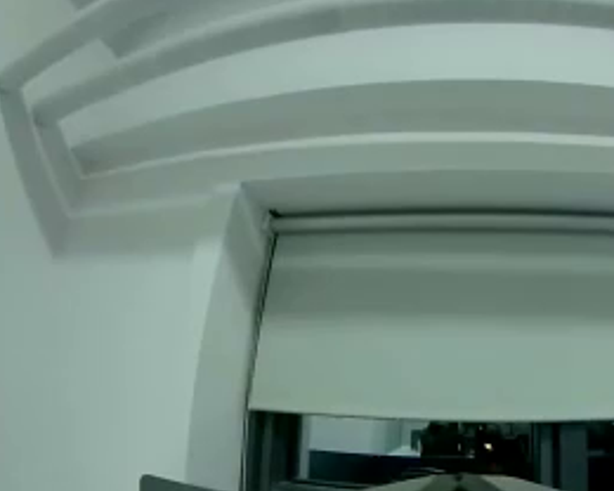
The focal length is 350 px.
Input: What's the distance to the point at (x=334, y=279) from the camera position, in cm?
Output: About 109.3 centimeters.
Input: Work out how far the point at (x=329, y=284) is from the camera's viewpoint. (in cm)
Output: About 109.1 centimeters.
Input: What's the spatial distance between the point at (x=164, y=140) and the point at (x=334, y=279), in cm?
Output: About 79.2 centimeters.
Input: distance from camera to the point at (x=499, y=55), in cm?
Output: About 80.4 centimeters.
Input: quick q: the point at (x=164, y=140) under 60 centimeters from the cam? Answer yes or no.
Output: No.
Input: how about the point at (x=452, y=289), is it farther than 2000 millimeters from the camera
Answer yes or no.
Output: No.
